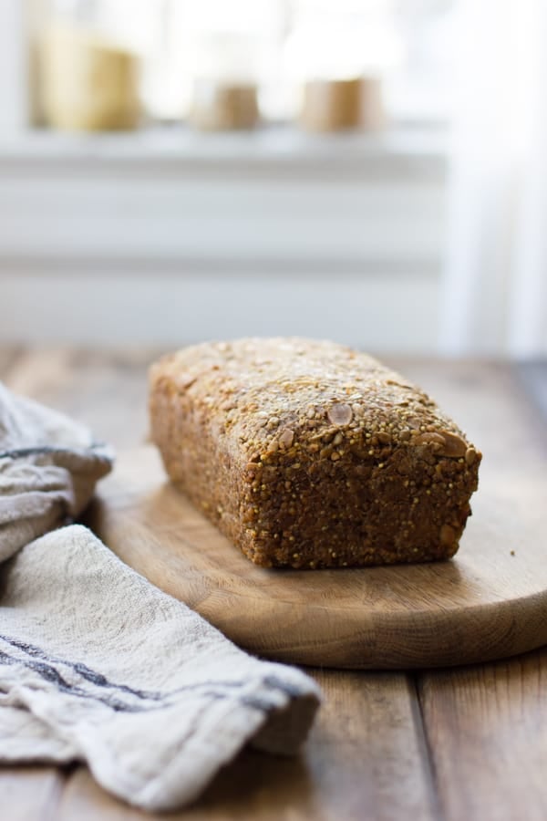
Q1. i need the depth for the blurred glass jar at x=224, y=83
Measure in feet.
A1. roughly 7.6 feet

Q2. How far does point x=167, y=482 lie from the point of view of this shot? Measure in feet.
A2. roughly 4.2 feet

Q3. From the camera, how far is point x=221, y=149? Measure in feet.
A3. roughly 7.5 feet

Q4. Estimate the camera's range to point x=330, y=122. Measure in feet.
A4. roughly 7.6 feet

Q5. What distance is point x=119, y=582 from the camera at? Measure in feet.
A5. roughly 3.5 feet

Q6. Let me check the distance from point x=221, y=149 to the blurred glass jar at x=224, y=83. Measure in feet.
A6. roughly 0.3 feet

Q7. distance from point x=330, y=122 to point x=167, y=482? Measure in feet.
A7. roughly 3.7 feet

